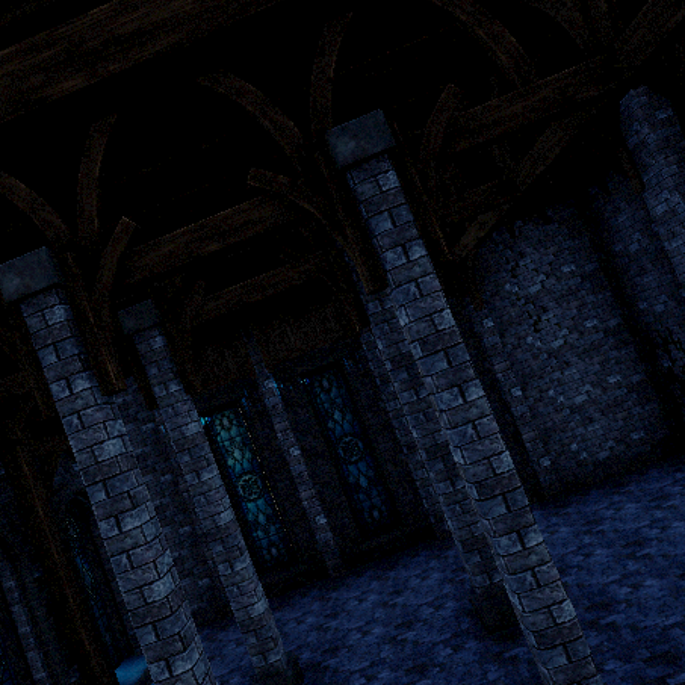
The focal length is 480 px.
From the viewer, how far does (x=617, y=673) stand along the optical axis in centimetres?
611

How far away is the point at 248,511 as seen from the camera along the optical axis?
42.9ft

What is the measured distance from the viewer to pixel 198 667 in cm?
496

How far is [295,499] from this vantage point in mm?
12886

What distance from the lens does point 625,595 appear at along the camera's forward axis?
7706mm

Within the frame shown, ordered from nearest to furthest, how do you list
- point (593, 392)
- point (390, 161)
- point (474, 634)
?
1. point (390, 161)
2. point (474, 634)
3. point (593, 392)

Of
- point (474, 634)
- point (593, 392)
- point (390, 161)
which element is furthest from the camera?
point (593, 392)

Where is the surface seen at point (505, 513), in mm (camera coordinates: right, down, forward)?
(1690, 1810, 5096)

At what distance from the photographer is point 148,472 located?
501 inches

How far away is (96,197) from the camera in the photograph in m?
5.72

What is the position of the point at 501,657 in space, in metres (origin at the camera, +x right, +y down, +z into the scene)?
(2.37, 4.75, 7.14)

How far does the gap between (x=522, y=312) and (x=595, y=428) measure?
354 cm

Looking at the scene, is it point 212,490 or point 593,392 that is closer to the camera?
point 212,490

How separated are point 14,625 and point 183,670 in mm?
4732

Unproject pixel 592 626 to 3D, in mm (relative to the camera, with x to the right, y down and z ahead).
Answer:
(3671, 4242, 7184)

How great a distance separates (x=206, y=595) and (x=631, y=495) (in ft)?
35.6

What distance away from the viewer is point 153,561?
4.98 metres

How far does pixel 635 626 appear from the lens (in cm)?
689

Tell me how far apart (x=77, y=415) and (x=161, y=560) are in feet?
6.14

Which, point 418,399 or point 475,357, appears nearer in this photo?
point 418,399

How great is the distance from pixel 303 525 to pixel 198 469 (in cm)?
572

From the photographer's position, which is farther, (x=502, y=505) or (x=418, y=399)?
(x=418, y=399)

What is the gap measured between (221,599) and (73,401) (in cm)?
954
